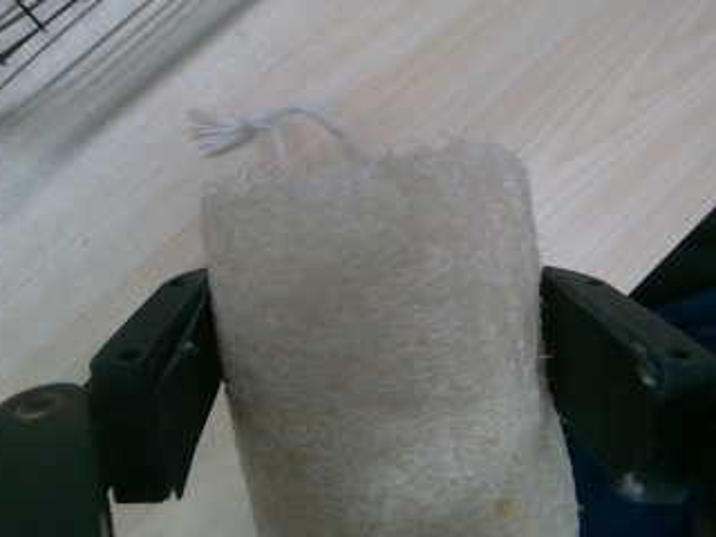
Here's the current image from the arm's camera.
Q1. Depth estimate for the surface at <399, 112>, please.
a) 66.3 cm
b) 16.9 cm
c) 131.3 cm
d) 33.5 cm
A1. b

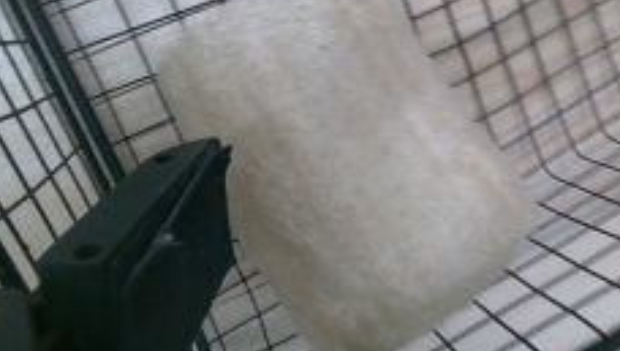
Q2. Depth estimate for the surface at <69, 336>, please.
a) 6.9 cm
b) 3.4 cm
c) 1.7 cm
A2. a

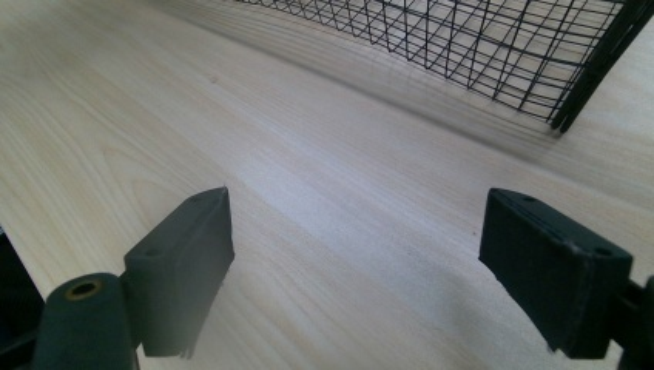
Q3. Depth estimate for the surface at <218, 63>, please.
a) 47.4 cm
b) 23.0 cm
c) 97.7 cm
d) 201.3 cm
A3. b

